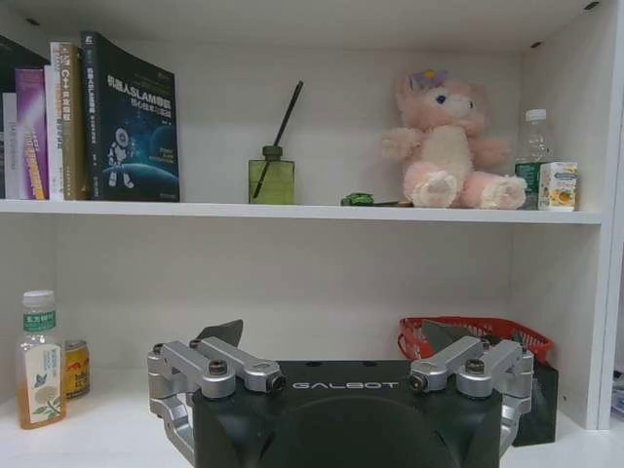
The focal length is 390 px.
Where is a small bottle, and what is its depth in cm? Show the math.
Location: (271, 175)
Edges: (249, 175), (293, 175)
Apparent size = 293 - 249 = 44 px
Physical size ≈ 8.6 cm
Distance = focal length * physical size / apparent size = 390 * 8.6 / 44 = 76.2 cm
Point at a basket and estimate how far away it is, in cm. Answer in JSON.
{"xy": [414, 346], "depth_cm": 68.0}
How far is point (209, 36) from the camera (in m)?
0.72
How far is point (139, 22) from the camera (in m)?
0.68
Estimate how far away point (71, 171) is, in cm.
57.5
